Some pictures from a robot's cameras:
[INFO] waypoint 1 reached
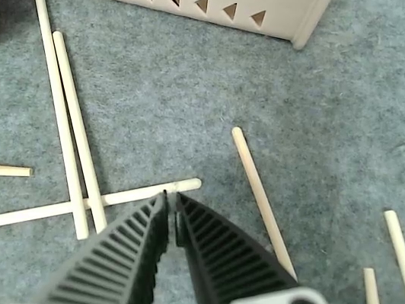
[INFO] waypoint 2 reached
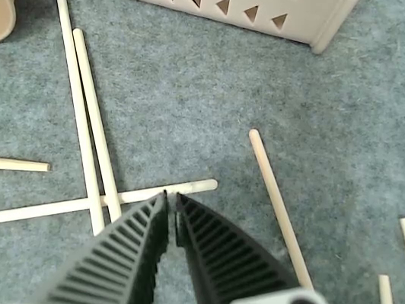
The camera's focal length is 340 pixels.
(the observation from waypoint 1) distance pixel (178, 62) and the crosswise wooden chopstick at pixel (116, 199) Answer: Around 3.4 inches.
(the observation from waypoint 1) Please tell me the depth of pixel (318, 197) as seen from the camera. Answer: Around 7.3 inches.
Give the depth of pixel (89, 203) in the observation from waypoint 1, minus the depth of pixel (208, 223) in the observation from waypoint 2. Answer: 2.6 inches.
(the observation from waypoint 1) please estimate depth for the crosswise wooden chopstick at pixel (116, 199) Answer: Around 7.0 inches.
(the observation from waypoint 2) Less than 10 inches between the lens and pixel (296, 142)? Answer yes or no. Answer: Yes.
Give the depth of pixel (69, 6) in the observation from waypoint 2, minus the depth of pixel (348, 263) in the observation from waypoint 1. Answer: 1.4 inches.
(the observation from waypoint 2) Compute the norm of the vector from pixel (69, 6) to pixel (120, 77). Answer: Around 2.3 inches.
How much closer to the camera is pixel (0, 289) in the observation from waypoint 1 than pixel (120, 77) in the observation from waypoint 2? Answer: 1.2 inches.
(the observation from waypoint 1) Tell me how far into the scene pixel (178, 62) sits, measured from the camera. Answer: Around 8.0 inches.
